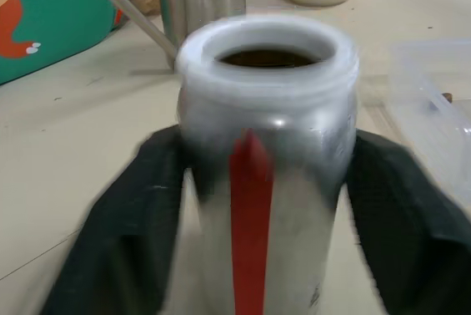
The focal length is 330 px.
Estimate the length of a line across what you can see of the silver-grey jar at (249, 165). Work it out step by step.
True span ≈ 3.8 cm
Edges: (191, 165), (347, 165)
Span in pixels = 347 - 191 = 156 px
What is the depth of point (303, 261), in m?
0.087
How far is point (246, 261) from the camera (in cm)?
8.5
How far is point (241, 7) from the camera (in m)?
0.284
